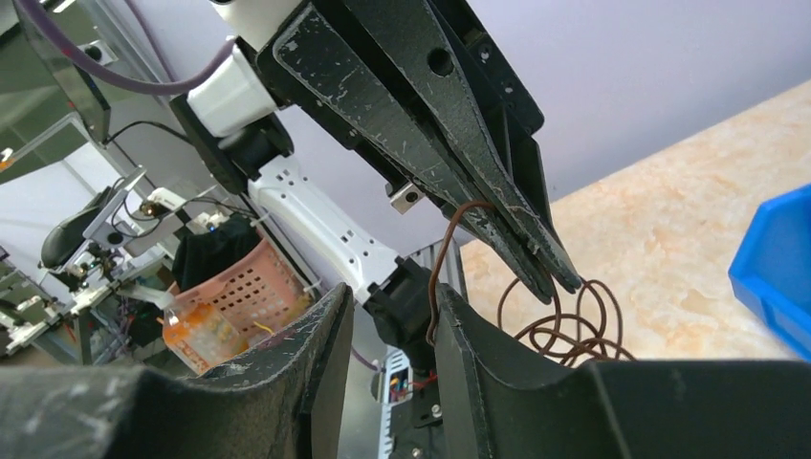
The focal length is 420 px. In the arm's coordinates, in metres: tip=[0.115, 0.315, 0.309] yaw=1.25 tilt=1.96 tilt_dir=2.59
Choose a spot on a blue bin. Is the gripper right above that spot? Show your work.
Blue bin: at (770, 270)
Spot straight below the gripper: below the image
Gap right in the image ≈ 0.236 m
Gap up in the image ≈ 0.173 m
Image right, in the arm's axes = (cos(yaw), sin(yaw)) = (cos(1.25), sin(1.25)) = (0.315, 0.949)
Image up, in the arm's axes = (-sin(yaw), cos(yaw)) = (-0.949, 0.315)
Move = gap right * image right + gap up * image up = 0.236 * (0.315, 0.949) + 0.173 * (-0.949, 0.315) = (-0.090, 0.278) m
Goal = tip + move = (0.115, 0.315) + (-0.090, 0.278) = (0.025, 0.593) m
Length of the move = sqrt((-0.090)^2 + 0.278^2) = 0.292 m
Lined up (within 0.02 m)? 0.292 >= 0.02, so no
